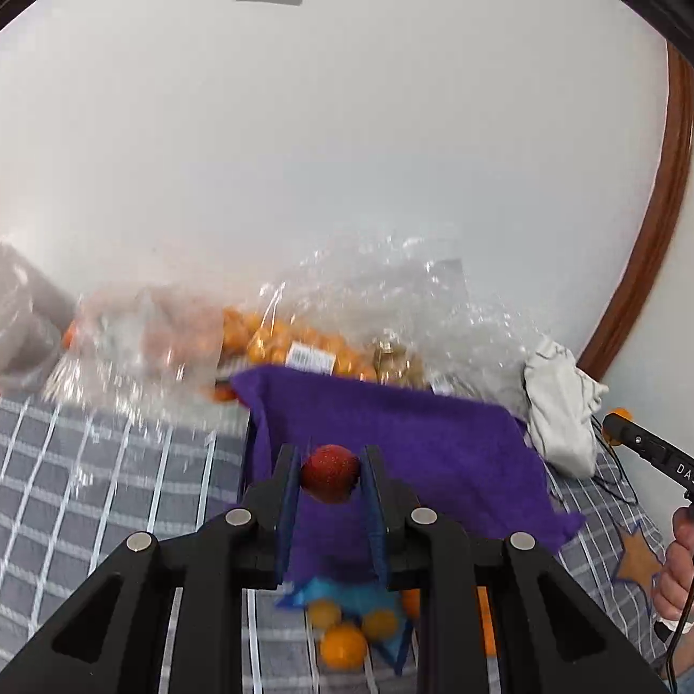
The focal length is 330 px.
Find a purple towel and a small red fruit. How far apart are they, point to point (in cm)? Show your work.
Purple towel: pixel (420, 443), depth ≈ 36.2 cm
Small red fruit: pixel (330, 473), depth ≈ 11.2 cm
Gap across the image ≈ 11.5 cm
Depth gap = 36.2 - 11.2 = 25.0 cm
Straight-line distance = √(gap across the image² + depth gap²) = √(11.5² + 25.0²) = 27.5 cm
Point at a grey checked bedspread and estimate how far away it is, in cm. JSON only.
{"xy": [68, 513], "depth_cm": 18.9}
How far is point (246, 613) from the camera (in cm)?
18.4
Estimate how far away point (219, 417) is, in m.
0.322
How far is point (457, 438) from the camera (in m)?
0.384
